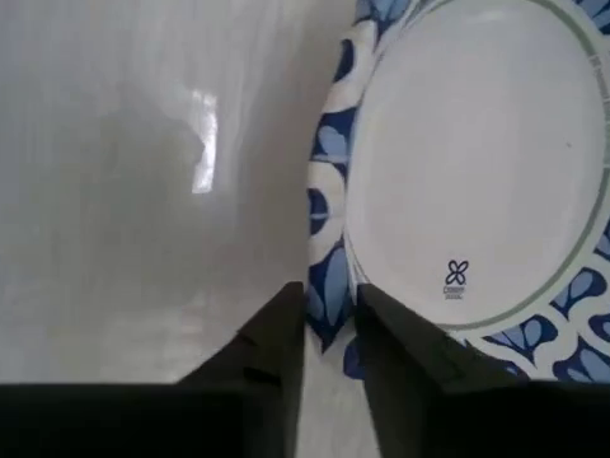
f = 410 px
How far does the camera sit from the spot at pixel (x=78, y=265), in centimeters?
Roughly 11.9 centimeters.

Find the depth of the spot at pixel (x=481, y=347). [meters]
Roughly 0.172 meters.

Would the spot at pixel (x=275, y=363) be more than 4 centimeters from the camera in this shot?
Yes.

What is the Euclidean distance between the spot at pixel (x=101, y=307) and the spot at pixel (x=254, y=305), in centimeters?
Roughly 5.0 centimeters.

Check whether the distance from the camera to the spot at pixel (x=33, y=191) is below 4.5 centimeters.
No.

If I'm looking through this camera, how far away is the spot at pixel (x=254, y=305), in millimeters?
Roughly 144 millimeters.

